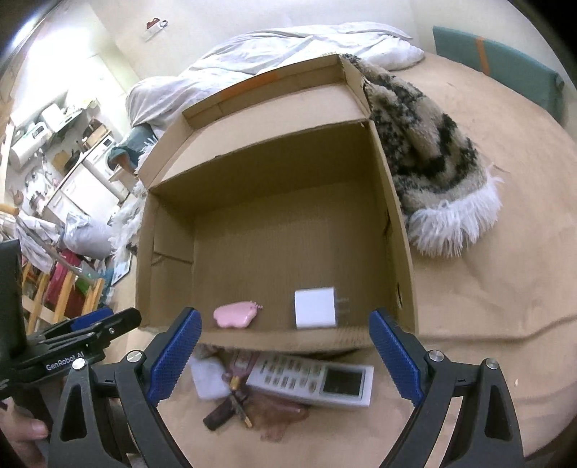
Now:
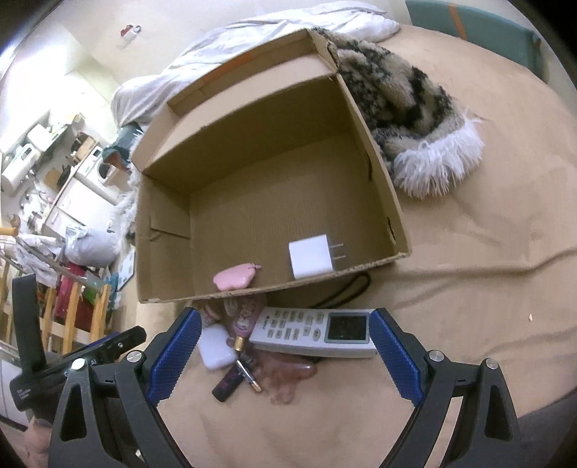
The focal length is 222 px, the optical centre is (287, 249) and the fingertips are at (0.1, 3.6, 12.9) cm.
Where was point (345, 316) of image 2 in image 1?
[342, 371]
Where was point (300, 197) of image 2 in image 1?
[311, 242]
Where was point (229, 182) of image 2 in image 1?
[237, 212]
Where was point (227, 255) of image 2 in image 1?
[229, 288]
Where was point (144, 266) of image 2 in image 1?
[144, 292]
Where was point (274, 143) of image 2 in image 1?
[290, 180]
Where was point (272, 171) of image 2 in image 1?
[284, 208]
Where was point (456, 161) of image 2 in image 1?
[473, 225]
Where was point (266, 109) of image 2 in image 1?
[287, 145]
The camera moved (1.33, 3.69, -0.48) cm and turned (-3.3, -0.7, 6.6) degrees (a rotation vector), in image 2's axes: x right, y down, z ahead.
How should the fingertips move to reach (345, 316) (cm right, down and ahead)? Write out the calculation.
Same point in image 1: (342, 371)
Lens distortion: too large to triangulate
Depth ≈ 19.8 cm
Right of the camera ≈ 5.5 cm
Down from the camera ≈ 6.3 cm
From the fingertips = (right, down, depth) - fingertips = (5.5, 6.3, 19.8) - (0.1, 3.6, 12.9) = (5.4, 2.7, 6.9) cm
Between the fingers? no
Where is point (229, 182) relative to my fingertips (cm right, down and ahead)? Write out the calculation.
Same point in image 1: (237, 212)
Lens distortion: too large to triangulate
Depth ≈ 31.5 cm
Right of the camera ≈ -8.7 cm
Down from the camera ≈ -10.1 cm
From the fingertips = (right, down, depth) - fingertips = (-8.7, -10.1, 31.5) - (0.1, 3.6, 12.9) = (-8.8, -13.7, 18.6) cm
Between the fingers? no
